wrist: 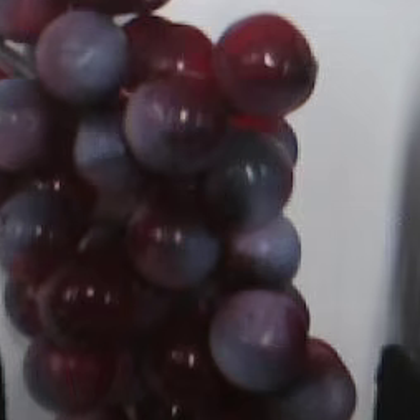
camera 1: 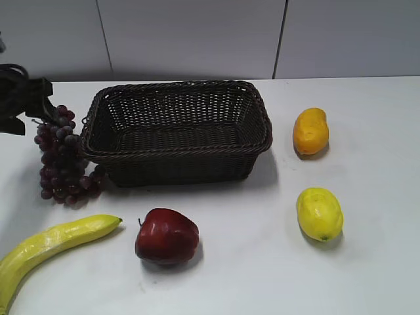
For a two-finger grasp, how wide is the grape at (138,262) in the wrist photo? Approx. 0.7 inches
